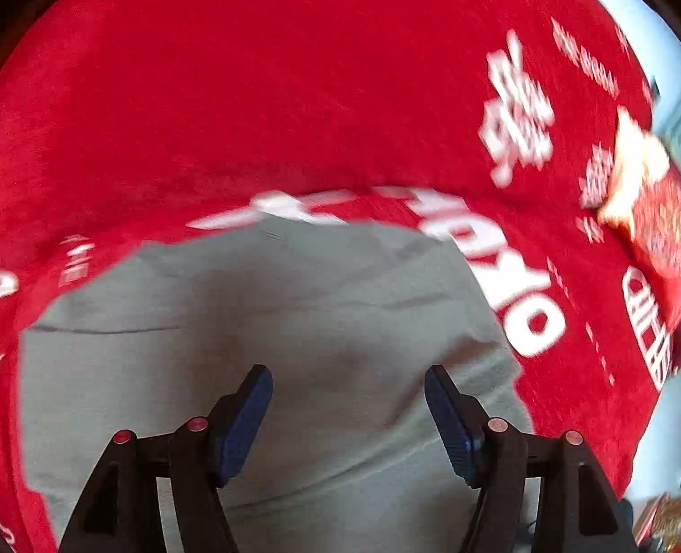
As the crow flies, the spot at pixel <426, 117> to the grey garment at <300, 304> is 22 centimetres.
The direct distance between the spot at pixel <148, 432> and the spot at pixel <330, 257> works out to 20 centimetres.
In this photo, of the grey garment at <300, 304> and the spot at pixel <195, 443>, the more distant one is the grey garment at <300, 304>.
Of the spot at pixel <520, 413> and the spot at pixel <148, 432>, the lower depth value goes to the spot at pixel <148, 432>.
Measured from the camera, the spot at pixel <190, 450> is 6 centimetres away.
The spot at pixel <426, 117> sits 24 centimetres from the camera.
